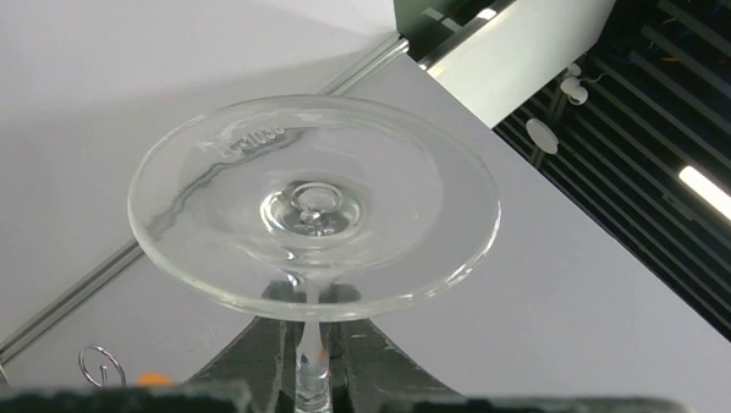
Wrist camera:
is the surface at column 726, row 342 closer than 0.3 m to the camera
No.
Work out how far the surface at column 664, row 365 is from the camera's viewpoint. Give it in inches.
30.5 in.
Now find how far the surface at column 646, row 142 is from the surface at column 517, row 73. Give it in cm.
89.3 cm.
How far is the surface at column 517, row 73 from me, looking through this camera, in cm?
191.5 cm.
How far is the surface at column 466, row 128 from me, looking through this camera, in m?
0.945 m.
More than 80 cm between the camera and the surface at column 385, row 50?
Yes.
